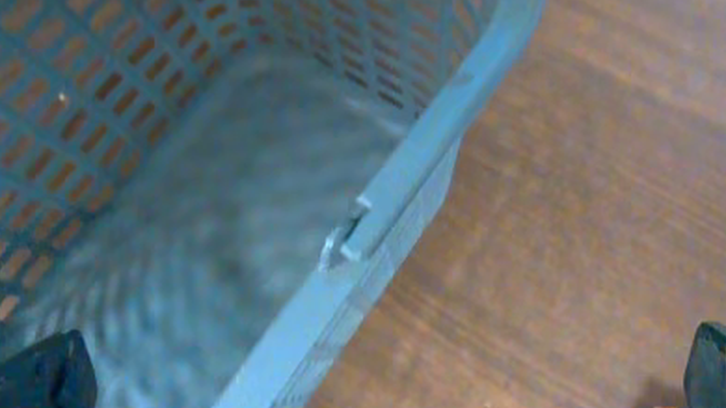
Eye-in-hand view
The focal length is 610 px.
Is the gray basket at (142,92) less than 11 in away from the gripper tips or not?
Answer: Nope.
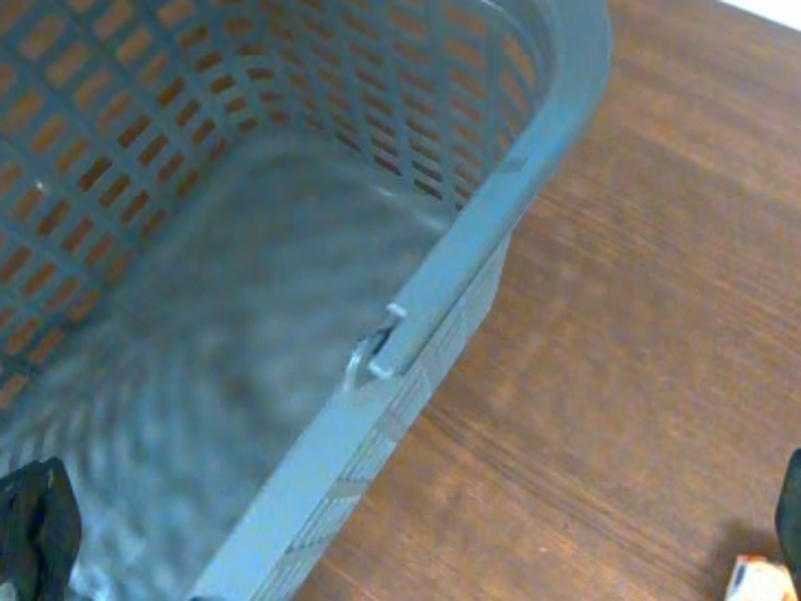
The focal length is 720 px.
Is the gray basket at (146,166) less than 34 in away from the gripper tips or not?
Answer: Yep.
